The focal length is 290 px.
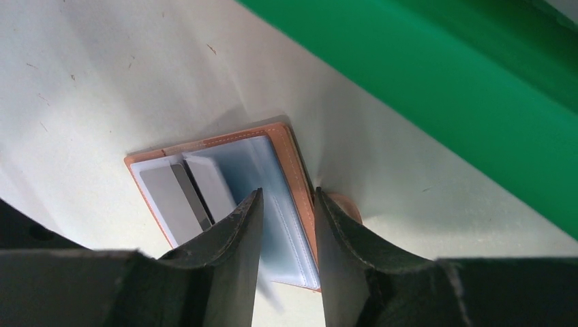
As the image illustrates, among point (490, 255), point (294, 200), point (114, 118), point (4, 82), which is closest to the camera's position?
point (490, 255)

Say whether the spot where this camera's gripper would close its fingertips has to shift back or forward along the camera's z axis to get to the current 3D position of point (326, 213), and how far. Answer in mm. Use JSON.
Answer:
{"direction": "back", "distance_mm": 40}

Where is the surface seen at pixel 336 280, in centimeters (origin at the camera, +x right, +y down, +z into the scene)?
(1.3, 3.3, 8.3)

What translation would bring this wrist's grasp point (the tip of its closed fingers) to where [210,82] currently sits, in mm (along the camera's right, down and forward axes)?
(-42, -60, 6)

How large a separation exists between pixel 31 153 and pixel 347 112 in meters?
0.39

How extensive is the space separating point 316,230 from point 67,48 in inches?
8.50

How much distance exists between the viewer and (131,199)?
0.856 feet

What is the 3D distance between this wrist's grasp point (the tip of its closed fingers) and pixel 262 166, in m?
0.02

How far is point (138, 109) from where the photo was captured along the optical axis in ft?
0.65

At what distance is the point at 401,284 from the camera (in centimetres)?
4.4

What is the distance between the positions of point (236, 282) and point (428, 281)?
2.07 inches

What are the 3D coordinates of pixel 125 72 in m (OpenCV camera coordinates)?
(-0.106, -0.058, 0.187)

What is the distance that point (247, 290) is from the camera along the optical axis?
95 mm

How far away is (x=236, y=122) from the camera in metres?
0.16

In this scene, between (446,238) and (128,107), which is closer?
(446,238)

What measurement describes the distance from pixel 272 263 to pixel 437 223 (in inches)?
4.07

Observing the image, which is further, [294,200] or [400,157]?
[294,200]

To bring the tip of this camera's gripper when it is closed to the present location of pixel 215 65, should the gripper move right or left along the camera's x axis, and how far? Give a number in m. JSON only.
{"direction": "left", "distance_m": 0.037}

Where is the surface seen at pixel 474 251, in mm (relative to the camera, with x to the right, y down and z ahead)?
(79, 38, 125)

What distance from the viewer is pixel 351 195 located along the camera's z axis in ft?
0.47

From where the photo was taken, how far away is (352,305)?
64 mm

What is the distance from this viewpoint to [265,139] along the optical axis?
0.15 metres

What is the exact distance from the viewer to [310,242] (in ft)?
0.54

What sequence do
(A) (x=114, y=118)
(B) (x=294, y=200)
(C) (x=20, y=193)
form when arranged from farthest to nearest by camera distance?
1. (C) (x=20, y=193)
2. (A) (x=114, y=118)
3. (B) (x=294, y=200)

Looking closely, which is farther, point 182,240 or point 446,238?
point 182,240

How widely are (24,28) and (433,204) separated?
30.7 cm
